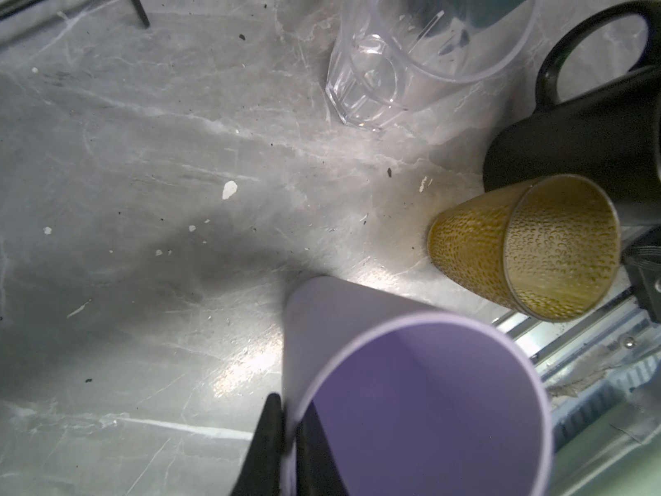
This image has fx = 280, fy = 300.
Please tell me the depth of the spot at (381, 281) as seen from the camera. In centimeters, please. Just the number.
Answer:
22.2
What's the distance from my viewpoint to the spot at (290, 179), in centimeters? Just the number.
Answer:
19.8
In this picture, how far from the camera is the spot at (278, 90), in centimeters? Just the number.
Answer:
19.3
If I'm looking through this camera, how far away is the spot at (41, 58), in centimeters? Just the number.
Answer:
14.9
